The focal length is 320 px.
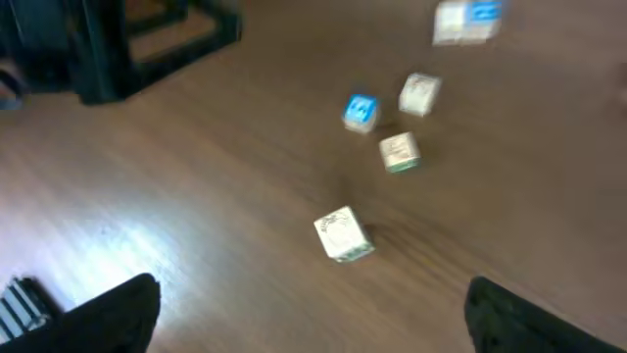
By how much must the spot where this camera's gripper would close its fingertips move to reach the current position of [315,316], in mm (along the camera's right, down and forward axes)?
(6, 117, 248)

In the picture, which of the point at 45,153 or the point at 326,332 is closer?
the point at 326,332

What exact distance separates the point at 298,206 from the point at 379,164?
0.355 feet

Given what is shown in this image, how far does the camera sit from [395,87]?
394mm

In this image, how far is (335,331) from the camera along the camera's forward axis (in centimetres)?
33.3

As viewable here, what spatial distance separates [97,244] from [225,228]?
0.204m

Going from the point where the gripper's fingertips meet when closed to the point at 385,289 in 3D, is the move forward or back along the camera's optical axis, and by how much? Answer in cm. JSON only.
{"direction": "forward", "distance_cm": 23.7}

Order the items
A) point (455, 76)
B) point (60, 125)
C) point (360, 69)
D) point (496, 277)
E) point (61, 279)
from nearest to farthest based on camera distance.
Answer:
point (496, 277), point (455, 76), point (360, 69), point (61, 279), point (60, 125)

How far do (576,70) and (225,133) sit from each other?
1.386ft

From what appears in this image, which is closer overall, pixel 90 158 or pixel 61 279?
pixel 61 279

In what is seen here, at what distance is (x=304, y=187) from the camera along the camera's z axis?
38.7 cm

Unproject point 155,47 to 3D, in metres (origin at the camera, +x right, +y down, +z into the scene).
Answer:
(-0.259, -0.213, 0.526)

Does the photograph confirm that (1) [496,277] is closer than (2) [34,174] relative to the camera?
Yes

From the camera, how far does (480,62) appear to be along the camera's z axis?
374mm

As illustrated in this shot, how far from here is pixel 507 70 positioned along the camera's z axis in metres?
0.363

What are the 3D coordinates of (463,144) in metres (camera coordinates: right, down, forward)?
(0.171, -0.034, 0.353)

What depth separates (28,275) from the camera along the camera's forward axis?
1.525ft

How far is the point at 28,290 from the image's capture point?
1.449 feet

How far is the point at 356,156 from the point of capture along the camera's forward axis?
38.2 cm

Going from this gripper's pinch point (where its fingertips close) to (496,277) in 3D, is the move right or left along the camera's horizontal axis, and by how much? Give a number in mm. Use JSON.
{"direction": "right", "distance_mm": 182}

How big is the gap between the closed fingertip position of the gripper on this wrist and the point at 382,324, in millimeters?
267

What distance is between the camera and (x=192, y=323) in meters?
0.378

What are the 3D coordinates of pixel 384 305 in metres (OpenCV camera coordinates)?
(0.076, 0.135, 0.328)

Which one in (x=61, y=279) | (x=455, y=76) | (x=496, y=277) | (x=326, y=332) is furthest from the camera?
(x=61, y=279)

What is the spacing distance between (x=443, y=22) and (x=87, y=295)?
57.5 cm

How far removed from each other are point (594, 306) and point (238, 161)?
401 millimetres

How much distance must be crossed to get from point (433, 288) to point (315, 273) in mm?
124
